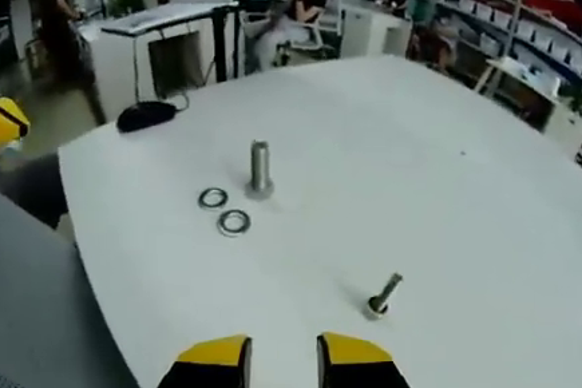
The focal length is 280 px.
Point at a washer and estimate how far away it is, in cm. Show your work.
Location: (233, 224)
Edge pixels: (217, 222), (250, 222)
Apparent span = 250 - 217 = 33 px
True span ≈ 3.7 cm
Depth = focal length * true span / apparent span = 280 * 3.7 / 33 = 31.4 cm
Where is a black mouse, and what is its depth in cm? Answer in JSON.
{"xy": [146, 114], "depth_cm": 44.1}
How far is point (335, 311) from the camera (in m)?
0.238
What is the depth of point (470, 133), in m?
0.527
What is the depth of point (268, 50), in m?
2.133
